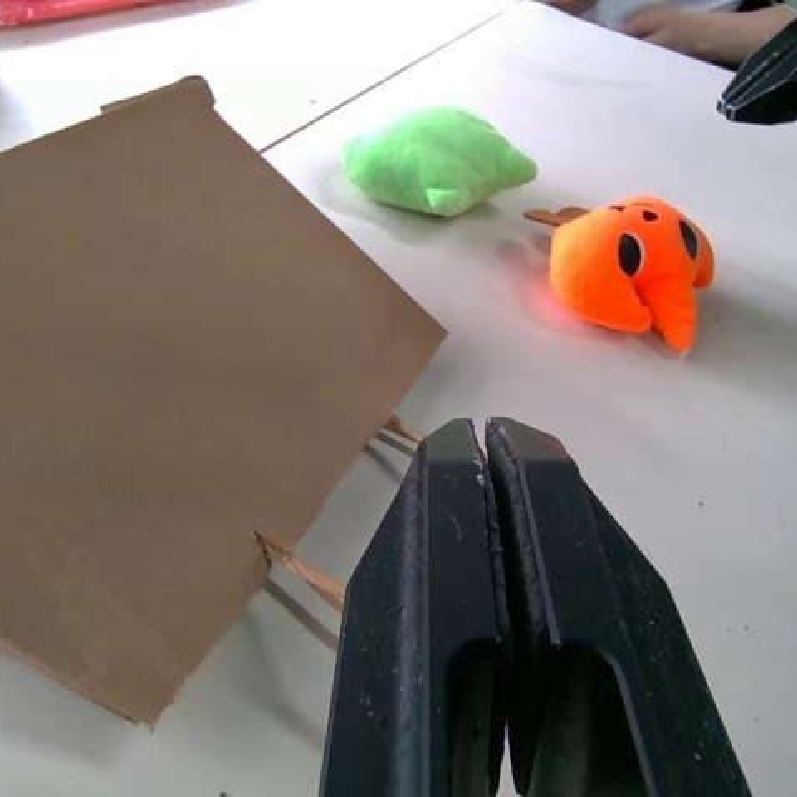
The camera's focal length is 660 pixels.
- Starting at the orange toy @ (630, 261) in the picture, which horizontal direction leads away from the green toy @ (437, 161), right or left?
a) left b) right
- b)
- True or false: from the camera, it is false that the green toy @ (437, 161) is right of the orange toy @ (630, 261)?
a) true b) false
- a)
